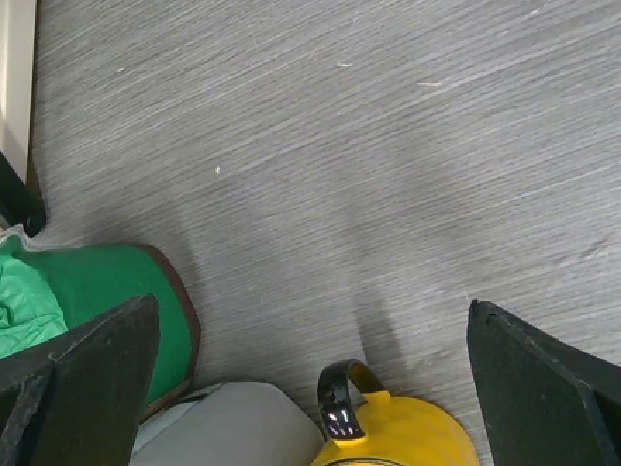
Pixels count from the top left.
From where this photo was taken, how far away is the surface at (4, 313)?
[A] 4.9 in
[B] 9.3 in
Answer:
B
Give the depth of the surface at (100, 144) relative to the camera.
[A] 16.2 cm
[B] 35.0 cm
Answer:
B
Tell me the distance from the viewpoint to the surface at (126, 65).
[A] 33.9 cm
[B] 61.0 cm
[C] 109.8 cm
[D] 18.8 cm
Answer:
A
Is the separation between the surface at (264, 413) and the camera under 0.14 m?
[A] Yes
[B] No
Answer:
B
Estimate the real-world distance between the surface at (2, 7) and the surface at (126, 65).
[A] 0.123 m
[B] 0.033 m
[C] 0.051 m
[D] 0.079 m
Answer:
D
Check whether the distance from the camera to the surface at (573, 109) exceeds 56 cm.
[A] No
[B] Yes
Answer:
A
